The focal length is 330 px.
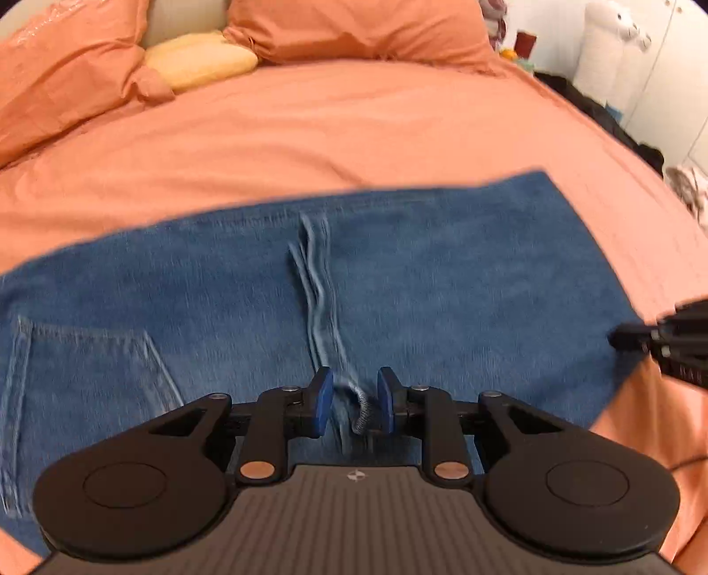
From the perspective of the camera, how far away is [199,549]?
0.123 ft

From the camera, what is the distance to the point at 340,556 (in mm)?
40

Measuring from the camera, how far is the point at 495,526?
4.5 centimetres

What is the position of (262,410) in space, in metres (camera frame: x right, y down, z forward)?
(-0.028, 0.031, 0.088)

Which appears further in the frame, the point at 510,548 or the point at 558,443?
the point at 558,443

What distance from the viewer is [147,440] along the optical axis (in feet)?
0.206

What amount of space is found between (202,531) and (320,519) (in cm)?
2.1

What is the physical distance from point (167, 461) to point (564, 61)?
6.579 ft

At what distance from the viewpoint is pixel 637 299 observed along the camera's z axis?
225mm

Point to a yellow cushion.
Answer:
(199, 60)

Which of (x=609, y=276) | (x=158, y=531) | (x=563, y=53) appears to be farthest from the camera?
(x=563, y=53)

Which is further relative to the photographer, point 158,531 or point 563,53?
point 563,53

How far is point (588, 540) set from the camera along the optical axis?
0.034 meters

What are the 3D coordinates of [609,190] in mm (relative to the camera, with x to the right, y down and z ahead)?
(320, -142, 327)

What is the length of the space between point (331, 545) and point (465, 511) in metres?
0.024

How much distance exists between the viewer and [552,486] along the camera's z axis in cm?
5.1

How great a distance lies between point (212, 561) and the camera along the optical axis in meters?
0.036
